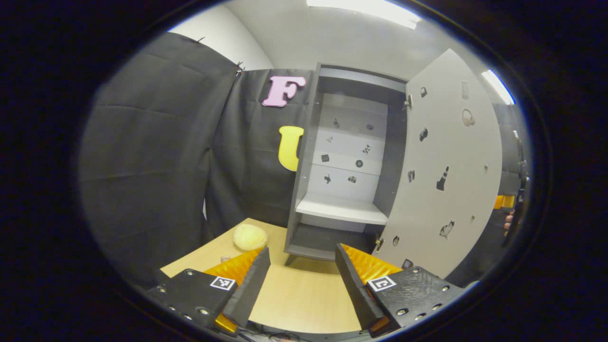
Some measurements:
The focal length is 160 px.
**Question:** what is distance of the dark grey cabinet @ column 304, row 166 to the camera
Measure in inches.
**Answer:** Around 21.1 inches

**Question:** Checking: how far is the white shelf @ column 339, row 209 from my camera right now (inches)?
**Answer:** Around 23.2 inches

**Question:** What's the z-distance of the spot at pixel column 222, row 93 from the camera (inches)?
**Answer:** Around 36.2 inches

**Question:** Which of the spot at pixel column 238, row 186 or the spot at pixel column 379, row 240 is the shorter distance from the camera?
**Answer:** The spot at pixel column 379, row 240

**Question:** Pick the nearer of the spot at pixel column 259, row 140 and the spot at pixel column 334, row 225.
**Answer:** The spot at pixel column 334, row 225

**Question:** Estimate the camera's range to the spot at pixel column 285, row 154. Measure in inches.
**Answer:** Around 37.5 inches

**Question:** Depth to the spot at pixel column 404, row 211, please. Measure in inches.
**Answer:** Around 15.2 inches

